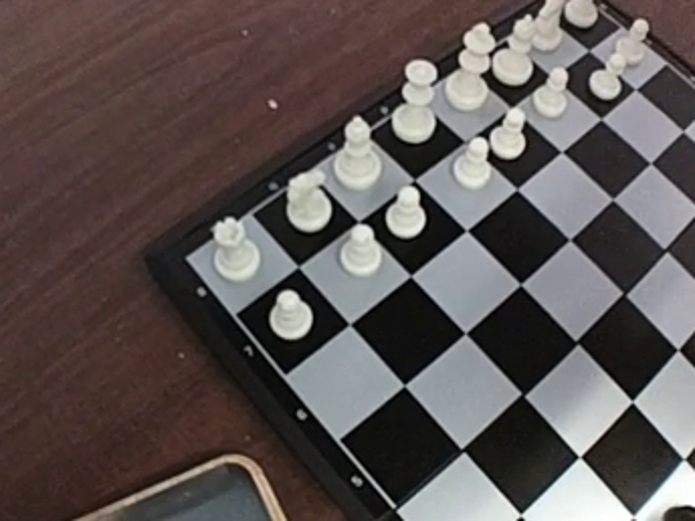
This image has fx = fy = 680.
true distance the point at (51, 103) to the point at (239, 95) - 101 mm
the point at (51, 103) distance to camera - 326 mm
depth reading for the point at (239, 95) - 327 mm
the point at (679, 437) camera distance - 239 mm
